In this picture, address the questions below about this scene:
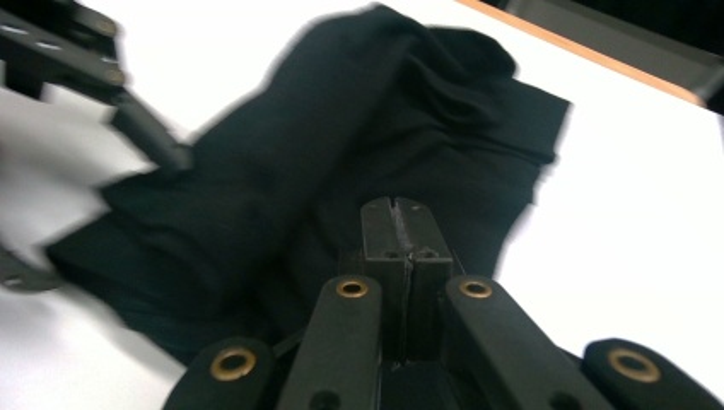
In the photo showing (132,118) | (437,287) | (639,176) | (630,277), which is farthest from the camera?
(639,176)

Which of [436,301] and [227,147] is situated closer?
[436,301]

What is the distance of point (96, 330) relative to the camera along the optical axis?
142 millimetres

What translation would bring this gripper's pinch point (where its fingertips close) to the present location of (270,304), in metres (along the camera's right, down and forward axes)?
(-0.047, 0.035, 0.043)

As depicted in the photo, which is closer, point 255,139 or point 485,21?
point 255,139

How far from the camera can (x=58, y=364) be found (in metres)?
0.133

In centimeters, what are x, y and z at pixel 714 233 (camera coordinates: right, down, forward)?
(23.9, 1.9, 25.0)

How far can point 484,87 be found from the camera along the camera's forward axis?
28.0cm

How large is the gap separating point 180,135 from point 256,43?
12.0cm

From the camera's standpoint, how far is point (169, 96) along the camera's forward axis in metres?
0.234

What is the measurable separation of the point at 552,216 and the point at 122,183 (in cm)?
23.7

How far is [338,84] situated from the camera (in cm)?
20.2

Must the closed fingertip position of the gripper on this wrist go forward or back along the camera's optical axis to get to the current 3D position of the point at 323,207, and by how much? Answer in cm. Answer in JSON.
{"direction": "forward", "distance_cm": 8.0}

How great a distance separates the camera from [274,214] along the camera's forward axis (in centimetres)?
16.4

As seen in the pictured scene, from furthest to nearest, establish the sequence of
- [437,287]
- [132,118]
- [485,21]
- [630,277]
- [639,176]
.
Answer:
[485,21], [639,176], [630,277], [132,118], [437,287]

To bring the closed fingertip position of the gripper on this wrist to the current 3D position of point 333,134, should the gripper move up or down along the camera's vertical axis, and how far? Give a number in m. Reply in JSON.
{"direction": "up", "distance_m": 0.043}

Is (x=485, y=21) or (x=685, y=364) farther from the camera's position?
(x=485, y=21)

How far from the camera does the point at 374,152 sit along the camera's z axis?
225mm

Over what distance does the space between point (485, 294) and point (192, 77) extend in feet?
0.821

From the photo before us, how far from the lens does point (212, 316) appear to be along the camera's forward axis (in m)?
0.145

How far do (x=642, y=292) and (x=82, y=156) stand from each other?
12.21 inches

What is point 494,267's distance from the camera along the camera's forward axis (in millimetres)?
193

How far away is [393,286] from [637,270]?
203 millimetres

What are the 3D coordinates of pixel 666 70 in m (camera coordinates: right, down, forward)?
(1.200, -0.526, 1.447)

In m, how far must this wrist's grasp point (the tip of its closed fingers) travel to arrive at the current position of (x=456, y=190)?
0.122

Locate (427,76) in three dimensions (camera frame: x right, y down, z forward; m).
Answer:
(0.044, -0.086, 0.246)

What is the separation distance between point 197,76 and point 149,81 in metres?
0.030
